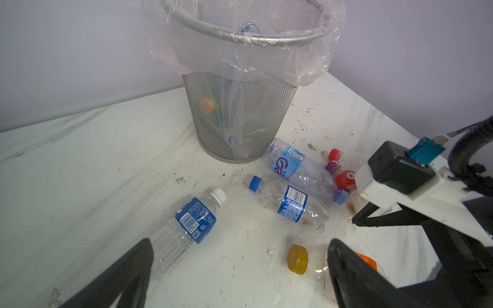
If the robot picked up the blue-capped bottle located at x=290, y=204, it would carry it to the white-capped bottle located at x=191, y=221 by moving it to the left in the frame.
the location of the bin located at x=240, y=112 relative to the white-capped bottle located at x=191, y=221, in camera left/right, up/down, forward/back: 8cm to the right, 17cm up and 1cm forward
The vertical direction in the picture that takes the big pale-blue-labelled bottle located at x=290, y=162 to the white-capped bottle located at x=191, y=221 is down.
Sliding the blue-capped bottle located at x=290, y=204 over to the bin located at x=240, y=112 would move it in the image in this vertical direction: up.
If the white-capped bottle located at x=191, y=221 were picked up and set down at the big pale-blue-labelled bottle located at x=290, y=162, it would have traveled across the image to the right.
